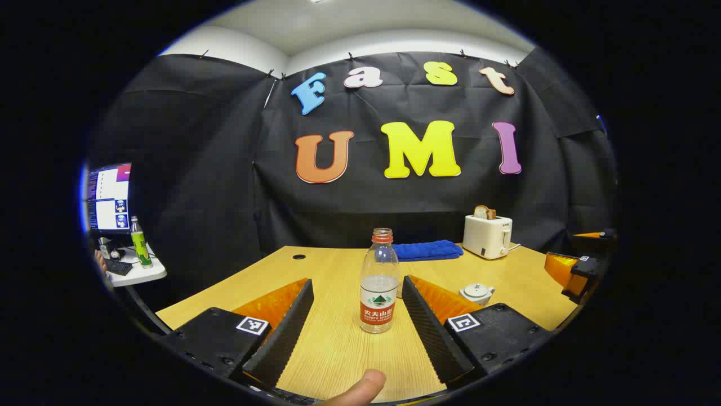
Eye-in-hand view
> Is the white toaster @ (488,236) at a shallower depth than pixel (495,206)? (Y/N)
Y
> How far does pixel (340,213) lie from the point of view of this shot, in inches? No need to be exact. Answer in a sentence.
The z-distance from the camera to pixel (340,213) is 30 in.
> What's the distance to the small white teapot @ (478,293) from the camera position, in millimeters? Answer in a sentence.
The estimated depth of the small white teapot @ (478,293) from the camera is 232 mm.
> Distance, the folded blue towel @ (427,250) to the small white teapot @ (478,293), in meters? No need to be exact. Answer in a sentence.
Measured point to point, the folded blue towel @ (427,250) and the small white teapot @ (478,293) are 0.40 m apart.
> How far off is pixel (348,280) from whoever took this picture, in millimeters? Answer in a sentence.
The camera is separated from pixel (348,280) by 448 mm.
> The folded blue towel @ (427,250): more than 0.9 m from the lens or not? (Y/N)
N
